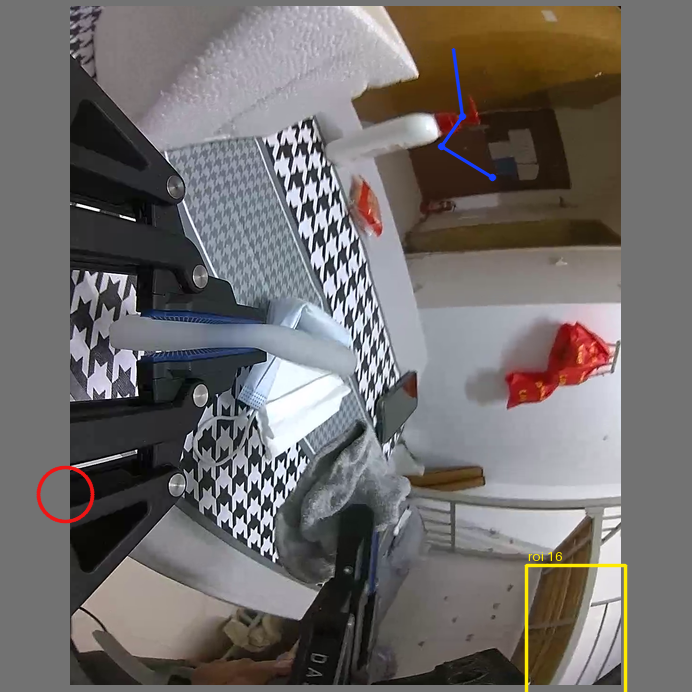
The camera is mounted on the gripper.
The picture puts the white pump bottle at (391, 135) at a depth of 27.1 cm.
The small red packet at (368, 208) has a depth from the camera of 36.6 cm.
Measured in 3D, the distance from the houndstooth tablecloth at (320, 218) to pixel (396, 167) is 299.4 cm.
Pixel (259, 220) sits 23.5 cm from the camera.
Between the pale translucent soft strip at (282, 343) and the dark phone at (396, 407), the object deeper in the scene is the dark phone.
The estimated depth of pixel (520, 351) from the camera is 129.5 cm.
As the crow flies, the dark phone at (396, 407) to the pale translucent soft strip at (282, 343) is 38.8 cm.
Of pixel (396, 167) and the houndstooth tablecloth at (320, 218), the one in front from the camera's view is the houndstooth tablecloth at (320, 218).
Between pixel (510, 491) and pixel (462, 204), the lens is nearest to pixel (510, 491).
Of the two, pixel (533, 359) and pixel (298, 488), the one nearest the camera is pixel (298, 488).
